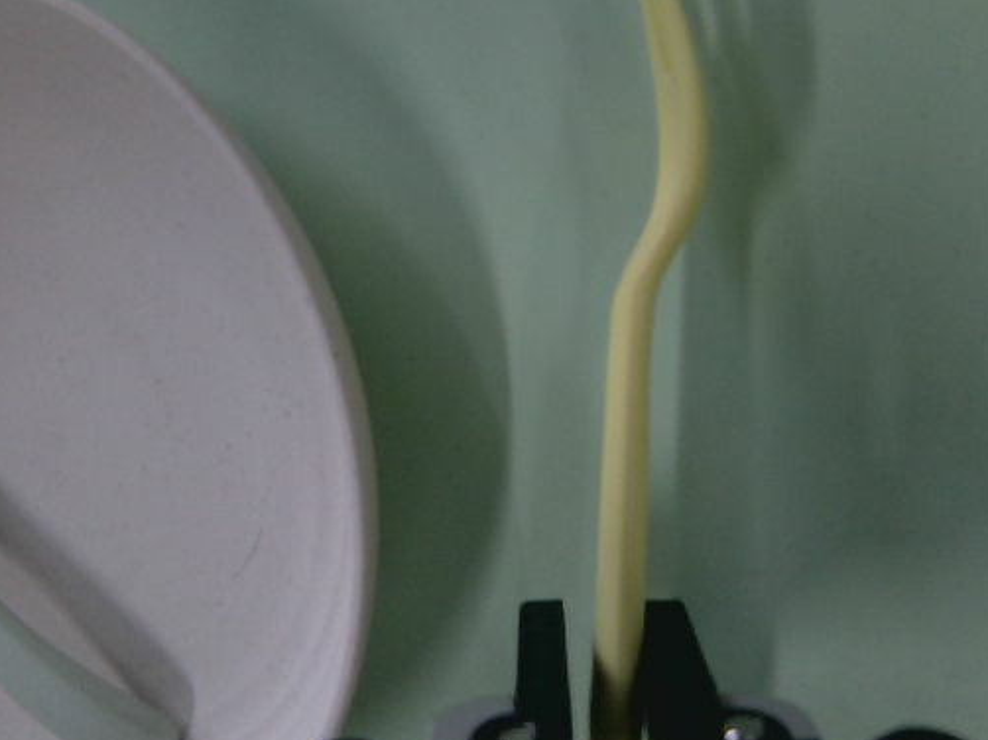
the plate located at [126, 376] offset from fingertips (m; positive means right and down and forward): -0.101, -0.043, +0.044
